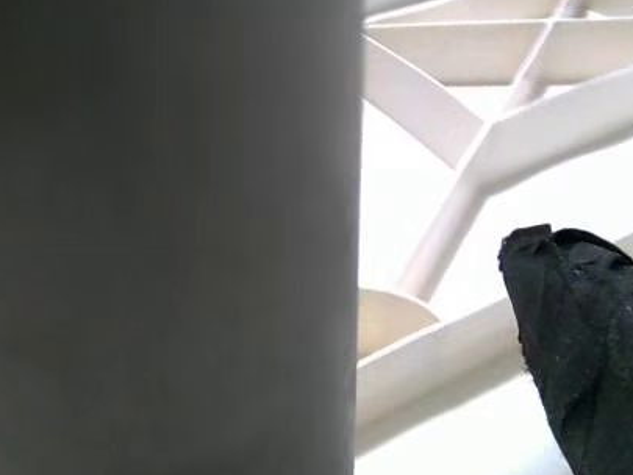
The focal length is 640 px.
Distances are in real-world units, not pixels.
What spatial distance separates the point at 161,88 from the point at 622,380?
0.061 metres

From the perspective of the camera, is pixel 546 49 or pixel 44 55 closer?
pixel 44 55

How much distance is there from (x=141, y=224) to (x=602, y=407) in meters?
0.061

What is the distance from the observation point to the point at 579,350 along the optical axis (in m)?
0.084

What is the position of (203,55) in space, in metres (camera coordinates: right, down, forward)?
(-0.010, -0.016, 0.053)

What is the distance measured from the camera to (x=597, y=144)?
0.256 m

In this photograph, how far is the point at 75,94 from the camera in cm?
4.8

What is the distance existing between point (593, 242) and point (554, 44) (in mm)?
234

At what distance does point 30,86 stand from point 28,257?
14 mm

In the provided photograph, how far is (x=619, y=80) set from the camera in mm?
257

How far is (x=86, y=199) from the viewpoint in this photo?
0.158ft

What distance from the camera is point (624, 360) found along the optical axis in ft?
0.250

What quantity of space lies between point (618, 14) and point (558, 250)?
0.321 metres

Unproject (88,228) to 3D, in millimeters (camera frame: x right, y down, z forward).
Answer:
(-18, -1, 47)

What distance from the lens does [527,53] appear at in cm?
28.9

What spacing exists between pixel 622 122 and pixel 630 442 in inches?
8.56

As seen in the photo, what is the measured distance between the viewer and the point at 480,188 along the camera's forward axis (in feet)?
0.753

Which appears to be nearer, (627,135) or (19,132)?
(19,132)

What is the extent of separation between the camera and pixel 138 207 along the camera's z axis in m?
0.050

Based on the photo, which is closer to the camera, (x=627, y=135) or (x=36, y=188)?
(x=36, y=188)

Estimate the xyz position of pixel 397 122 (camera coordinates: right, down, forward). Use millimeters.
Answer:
(33, -47, 261)
